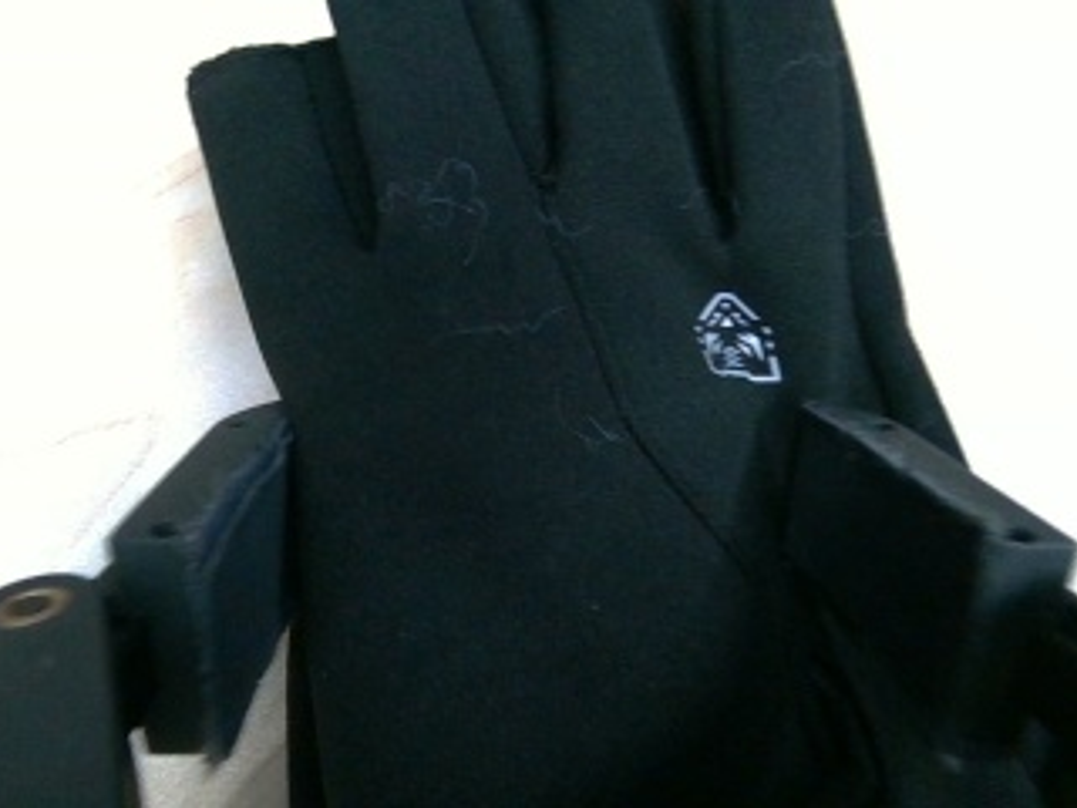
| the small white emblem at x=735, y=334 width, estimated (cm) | 1.3 |
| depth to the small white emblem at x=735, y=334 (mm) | 99 |
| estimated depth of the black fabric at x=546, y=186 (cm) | 10.2 |
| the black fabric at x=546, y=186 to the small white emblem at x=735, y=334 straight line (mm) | 33 |
